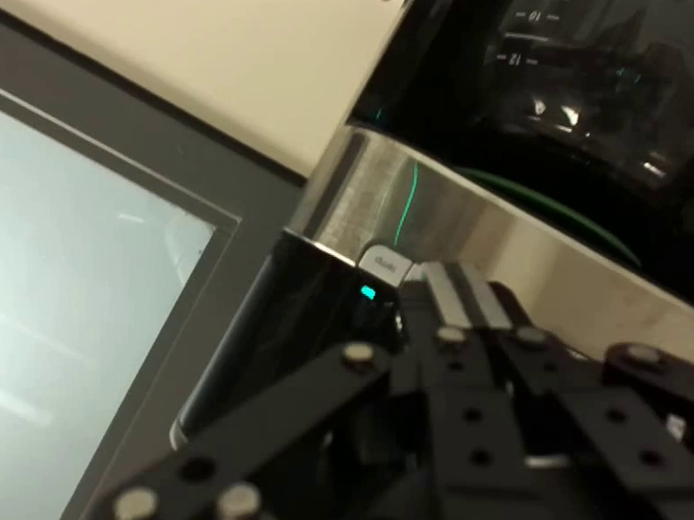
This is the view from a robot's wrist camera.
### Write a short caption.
A robot gripper reaches toward the buttons on a black and silver coffee maker.

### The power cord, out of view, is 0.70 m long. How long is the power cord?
0.70 m

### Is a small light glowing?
Yes, it is.

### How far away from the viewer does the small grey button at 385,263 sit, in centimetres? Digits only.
22.7

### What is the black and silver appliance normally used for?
Brewing coffee

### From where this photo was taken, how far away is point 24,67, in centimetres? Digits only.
58.3

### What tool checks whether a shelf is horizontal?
A spirit level

